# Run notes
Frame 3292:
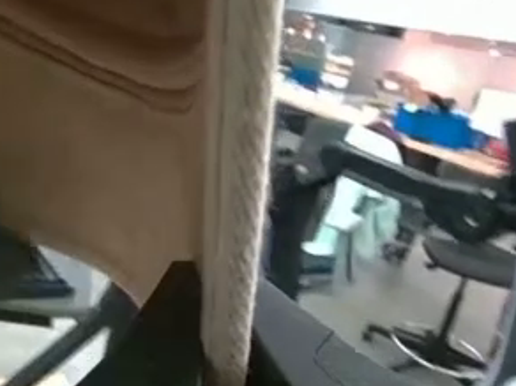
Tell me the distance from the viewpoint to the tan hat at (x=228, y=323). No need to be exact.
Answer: 0.08 m, roughly.
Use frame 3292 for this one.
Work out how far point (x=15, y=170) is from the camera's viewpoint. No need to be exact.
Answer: It's 0.16 m away.
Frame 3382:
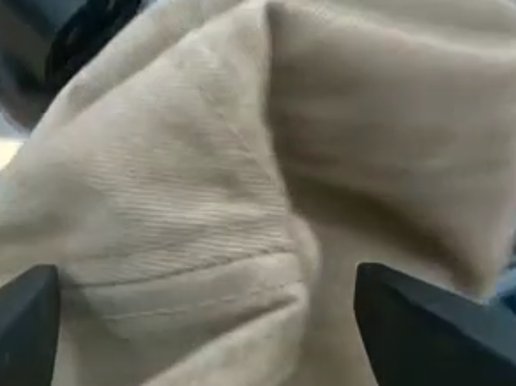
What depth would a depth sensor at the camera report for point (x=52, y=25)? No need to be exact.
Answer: Around 0.16 m.
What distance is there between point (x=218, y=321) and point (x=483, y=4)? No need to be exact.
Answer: It comes to 0.08 m.
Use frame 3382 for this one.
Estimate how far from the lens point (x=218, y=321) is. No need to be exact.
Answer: Around 0.10 m.
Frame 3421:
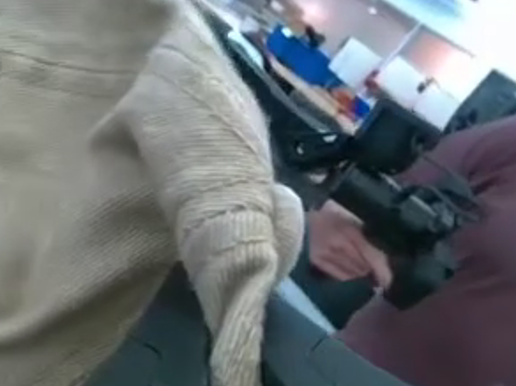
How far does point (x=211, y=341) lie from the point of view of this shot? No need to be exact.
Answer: Close to 0.08 m.
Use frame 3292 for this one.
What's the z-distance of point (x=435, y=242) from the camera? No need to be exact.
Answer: I'd say 2.99 m.
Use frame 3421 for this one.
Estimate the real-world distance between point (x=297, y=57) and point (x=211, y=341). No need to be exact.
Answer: Approximately 3.96 m.
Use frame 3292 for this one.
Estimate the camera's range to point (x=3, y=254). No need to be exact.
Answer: The camera is 0.18 m from point (x=3, y=254).
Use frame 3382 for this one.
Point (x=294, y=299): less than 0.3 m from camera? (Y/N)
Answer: Y.
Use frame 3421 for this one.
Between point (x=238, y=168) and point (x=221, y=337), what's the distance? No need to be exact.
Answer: Straight line: 0.03 m.
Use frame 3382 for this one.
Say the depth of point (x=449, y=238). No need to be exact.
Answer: 0.13 m, roughly.
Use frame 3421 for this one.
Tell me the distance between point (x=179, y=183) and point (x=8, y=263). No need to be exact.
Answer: Looks like 0.05 m.
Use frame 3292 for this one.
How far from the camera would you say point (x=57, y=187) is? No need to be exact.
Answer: 0.16 m, roughly.
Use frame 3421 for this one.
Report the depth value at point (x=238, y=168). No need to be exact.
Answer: The camera is 0.10 m from point (x=238, y=168).
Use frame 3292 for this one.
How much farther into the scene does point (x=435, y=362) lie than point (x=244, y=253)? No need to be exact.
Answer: 2.90 m, approximately.
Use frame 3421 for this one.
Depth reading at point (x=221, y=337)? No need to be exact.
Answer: Approximately 0.08 m.
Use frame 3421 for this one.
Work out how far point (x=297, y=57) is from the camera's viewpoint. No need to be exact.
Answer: About 3.92 m.
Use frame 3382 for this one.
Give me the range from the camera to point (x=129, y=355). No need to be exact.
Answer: I'd say 0.11 m.
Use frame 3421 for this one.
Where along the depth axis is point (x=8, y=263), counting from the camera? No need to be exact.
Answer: Around 0.12 m.
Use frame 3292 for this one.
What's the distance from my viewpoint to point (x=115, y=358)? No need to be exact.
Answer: Somewhere near 0.07 m.
